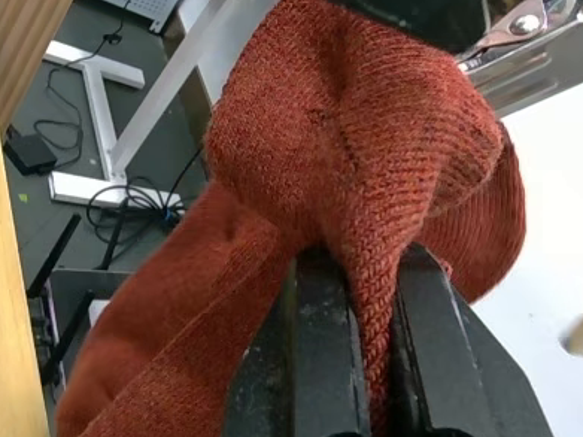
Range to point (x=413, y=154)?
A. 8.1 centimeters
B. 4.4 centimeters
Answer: A
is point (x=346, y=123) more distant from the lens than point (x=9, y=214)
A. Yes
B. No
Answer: B
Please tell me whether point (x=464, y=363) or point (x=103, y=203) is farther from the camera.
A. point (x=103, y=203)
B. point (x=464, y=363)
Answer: A
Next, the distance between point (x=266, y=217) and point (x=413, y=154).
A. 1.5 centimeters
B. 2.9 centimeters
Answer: B
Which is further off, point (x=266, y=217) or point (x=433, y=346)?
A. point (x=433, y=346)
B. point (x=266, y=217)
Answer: B
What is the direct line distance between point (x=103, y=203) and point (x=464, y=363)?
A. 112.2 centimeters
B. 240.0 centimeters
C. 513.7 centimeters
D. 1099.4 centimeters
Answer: A
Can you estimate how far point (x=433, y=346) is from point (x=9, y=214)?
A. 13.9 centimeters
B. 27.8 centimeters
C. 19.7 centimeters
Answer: B
